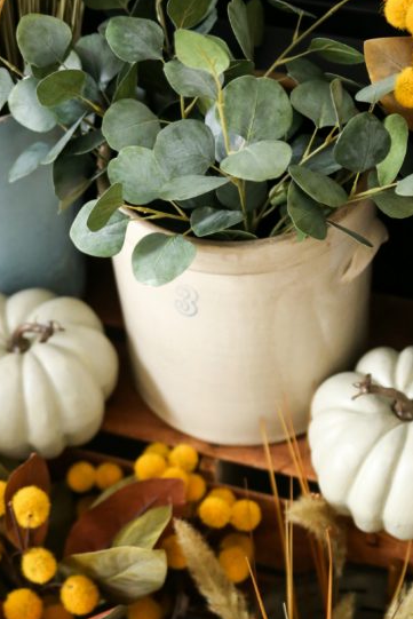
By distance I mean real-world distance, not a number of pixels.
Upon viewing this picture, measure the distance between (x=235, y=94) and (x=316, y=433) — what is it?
12.9 inches

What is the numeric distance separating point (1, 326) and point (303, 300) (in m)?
0.33

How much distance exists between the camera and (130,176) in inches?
29.1

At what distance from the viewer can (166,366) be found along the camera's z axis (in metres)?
0.92

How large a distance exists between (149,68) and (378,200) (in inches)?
9.4

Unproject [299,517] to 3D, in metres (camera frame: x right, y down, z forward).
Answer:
(0.08, 0.18, 0.81)

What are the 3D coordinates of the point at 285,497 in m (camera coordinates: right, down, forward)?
(0.09, 0.20, 1.02)

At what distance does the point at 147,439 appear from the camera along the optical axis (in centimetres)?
99

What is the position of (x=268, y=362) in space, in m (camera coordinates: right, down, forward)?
(0.06, 0.05, 0.88)

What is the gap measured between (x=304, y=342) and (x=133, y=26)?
317 millimetres

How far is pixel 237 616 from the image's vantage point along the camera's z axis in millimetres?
774

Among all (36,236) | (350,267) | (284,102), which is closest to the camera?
(284,102)

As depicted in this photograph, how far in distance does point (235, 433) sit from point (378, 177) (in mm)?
320

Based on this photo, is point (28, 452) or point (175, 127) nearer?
point (175, 127)

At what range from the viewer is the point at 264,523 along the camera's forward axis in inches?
39.0

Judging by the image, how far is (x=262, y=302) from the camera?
0.82 m

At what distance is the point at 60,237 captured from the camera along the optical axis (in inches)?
39.6

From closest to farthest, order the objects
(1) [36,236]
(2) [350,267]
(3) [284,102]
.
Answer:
(3) [284,102] < (2) [350,267] < (1) [36,236]

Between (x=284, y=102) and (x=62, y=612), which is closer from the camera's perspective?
(x=284, y=102)

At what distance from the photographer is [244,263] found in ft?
2.54

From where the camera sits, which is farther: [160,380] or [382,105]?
[160,380]

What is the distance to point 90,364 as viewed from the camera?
37.4 inches

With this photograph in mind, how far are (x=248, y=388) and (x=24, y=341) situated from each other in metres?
0.23
